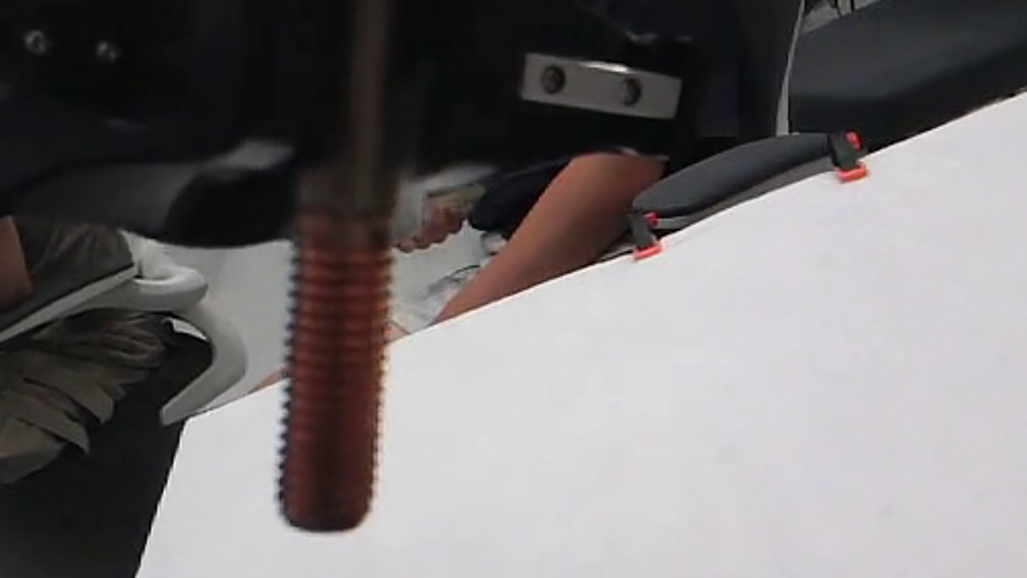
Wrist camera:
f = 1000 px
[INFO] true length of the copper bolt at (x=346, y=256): 3 cm.
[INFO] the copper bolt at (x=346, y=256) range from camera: 9 cm.
